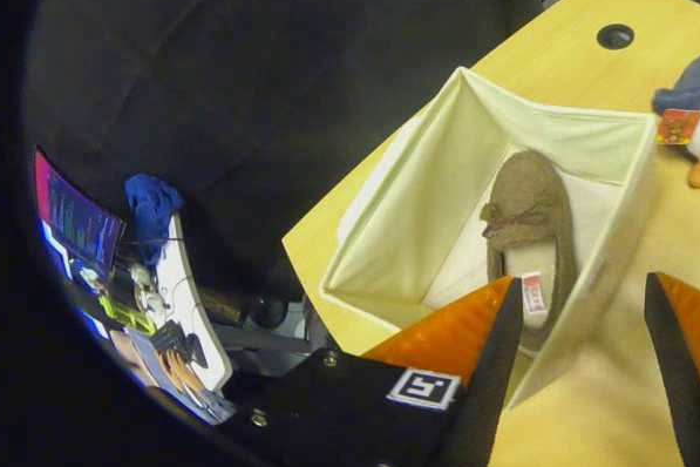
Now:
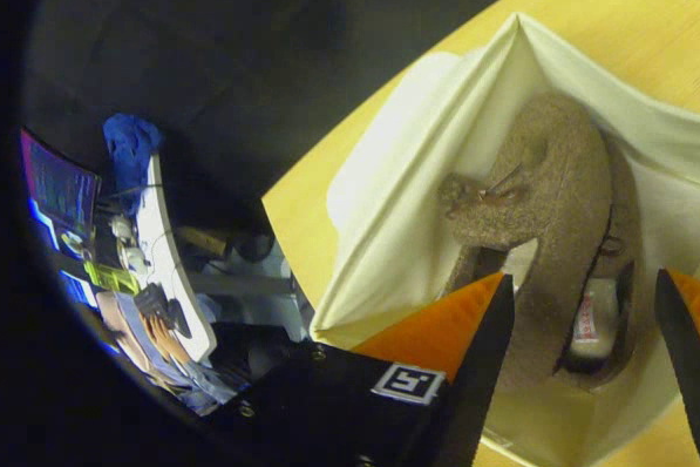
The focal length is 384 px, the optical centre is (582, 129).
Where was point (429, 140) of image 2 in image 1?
[405, 148]
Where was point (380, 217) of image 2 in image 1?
[373, 197]
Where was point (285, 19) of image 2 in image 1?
[293, 97]
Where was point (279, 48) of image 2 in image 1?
[289, 123]
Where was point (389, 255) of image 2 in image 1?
[379, 230]
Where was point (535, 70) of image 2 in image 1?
[475, 106]
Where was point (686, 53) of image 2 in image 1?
[603, 92]
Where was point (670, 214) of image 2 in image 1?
[598, 211]
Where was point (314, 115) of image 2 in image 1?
[321, 186]
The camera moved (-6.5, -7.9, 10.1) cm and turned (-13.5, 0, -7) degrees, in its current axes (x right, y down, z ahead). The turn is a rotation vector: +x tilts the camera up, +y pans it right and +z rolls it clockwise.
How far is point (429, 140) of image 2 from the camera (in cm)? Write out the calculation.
In image 1: (405, 148)
Lens distortion: too large to triangulate
Depth by eye ≈ 19.8 cm
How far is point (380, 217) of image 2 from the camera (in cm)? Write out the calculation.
In image 1: (373, 197)
Lens distortion: too large to triangulate
Depth by eye ≈ 18.3 cm
